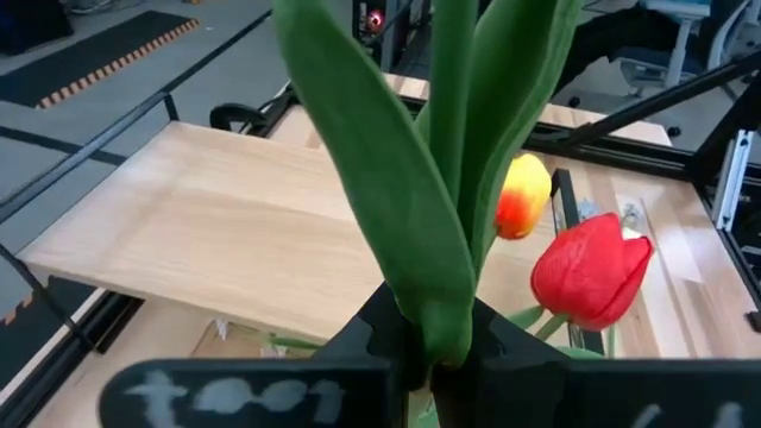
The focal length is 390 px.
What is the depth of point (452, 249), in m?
0.070
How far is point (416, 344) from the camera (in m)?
0.077
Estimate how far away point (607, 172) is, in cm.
65.2
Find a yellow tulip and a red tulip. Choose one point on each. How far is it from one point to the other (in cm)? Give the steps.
Yellow tulip: pixel (522, 195), depth ≈ 18.1 cm
Red tulip: pixel (591, 272), depth ≈ 13.9 cm
Offset in the image plane ≈ 3.2 cm
Depth offset = 18.1 - 13.9 = 4.2 cm
Straight-line distance = √(offset in the image plane² + depth offset²) = √(3.2² + 4.2²) = 5.3 cm
